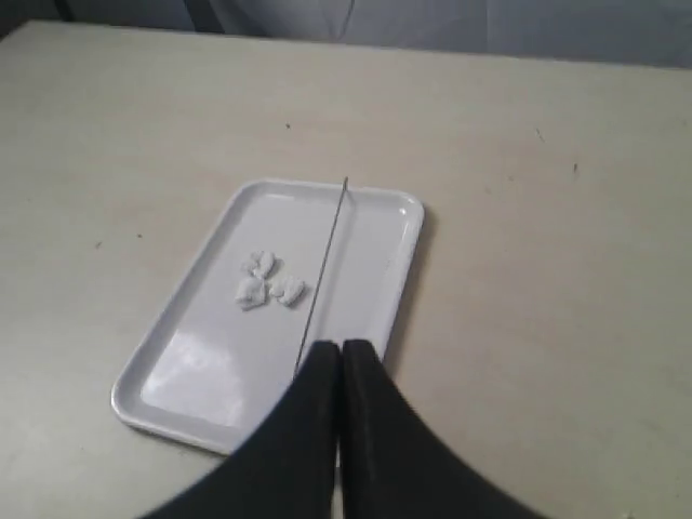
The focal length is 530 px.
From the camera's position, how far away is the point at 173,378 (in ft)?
1.36

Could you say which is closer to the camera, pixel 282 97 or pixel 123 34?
pixel 282 97

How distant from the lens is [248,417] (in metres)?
0.38

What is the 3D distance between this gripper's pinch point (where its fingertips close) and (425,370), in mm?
276

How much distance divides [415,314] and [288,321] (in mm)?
102

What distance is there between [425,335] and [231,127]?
370 mm

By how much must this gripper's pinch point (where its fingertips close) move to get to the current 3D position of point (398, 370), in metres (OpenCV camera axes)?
(0.040, 0.065, 0.266)

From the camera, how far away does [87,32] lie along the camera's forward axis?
0.91 metres

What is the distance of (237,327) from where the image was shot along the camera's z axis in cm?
43.6

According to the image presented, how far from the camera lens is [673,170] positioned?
1.529 ft

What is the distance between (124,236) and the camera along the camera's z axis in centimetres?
53.9

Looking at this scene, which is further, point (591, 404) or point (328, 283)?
point (328, 283)

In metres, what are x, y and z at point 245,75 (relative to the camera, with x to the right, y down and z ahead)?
(-0.132, -0.216, 0.716)

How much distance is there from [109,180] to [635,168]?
1.772 ft

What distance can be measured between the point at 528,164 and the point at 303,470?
18.89 inches

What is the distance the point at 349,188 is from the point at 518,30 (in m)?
0.39

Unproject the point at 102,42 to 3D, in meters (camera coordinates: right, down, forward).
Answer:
(-0.393, -0.315, 0.873)

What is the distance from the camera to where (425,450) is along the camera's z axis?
0.07 metres

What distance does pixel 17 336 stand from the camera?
0.47 m

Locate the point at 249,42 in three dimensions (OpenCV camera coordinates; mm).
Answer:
(-138, -282, 778)

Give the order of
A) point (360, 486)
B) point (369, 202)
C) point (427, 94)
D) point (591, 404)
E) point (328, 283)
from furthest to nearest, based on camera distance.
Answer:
point (427, 94) → point (369, 202) → point (328, 283) → point (591, 404) → point (360, 486)

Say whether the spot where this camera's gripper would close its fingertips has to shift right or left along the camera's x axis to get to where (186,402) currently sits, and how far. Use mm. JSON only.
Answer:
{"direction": "left", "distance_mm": 117}

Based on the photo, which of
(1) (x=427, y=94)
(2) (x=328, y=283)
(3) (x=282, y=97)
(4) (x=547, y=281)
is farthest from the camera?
(3) (x=282, y=97)

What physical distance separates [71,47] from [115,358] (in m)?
0.66

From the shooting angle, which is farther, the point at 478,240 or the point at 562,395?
the point at 478,240

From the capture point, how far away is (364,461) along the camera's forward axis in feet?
0.24

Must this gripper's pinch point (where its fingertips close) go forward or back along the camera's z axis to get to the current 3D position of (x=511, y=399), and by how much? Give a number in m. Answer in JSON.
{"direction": "forward", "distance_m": 0.237}
